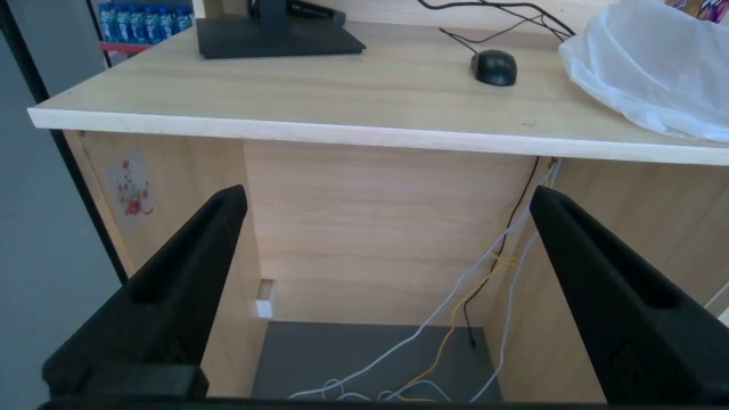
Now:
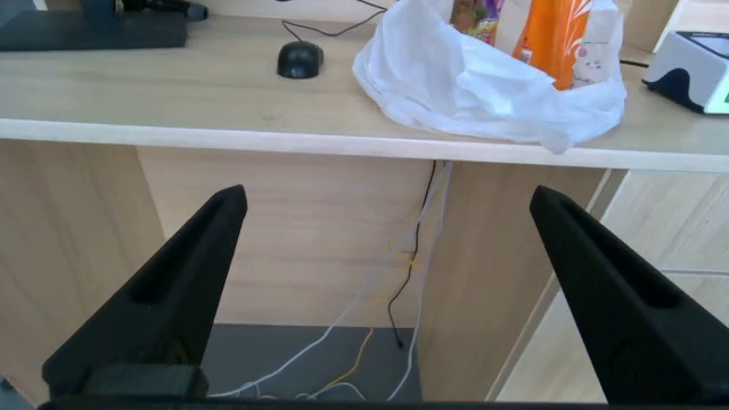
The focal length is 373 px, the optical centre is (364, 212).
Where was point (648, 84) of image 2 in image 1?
out of view
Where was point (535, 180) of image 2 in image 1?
[703, 183]
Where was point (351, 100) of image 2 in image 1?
[580, 108]
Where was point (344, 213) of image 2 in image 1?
[437, 214]
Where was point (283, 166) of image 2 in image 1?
[386, 168]
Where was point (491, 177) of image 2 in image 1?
[623, 179]
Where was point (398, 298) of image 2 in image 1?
[473, 298]
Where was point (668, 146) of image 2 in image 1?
out of view
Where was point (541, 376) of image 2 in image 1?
hidden
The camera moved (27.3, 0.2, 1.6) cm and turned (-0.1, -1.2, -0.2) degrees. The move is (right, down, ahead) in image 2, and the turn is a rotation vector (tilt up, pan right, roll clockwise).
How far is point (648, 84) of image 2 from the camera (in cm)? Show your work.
Match in image 1: out of view, so can't triangulate
Depth ~ 49.4 cm
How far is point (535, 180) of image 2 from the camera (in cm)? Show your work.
Match in image 1: (703, 183)
Lens distortion: small
Without the rotation = (703, 183) rotated by (0.1, 1.2, 0.2) degrees = (718, 183)
Parallax in x = 718 - 535 = 183 px
Pixels from centre = 718 - 364 = 354 px
Depth = (focal length * move right - pixels from centre * move ahead) / parallax = (373 * 27.3 - 354 * 1.6) / 183 = (10182.9 - 566.4) / 183 = 9616.5 / 183 = 52.5 cm
